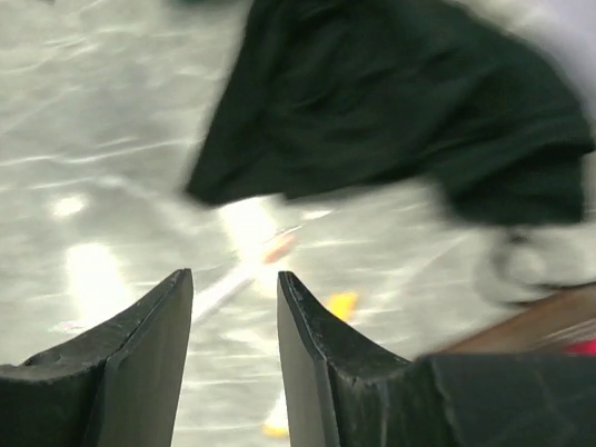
The along-axis distance from the fingertips to the black cloth at [367, 80] works out to ten inches.
To be in line with the black cloth at [367, 80], the fingertips should slide four inches right.
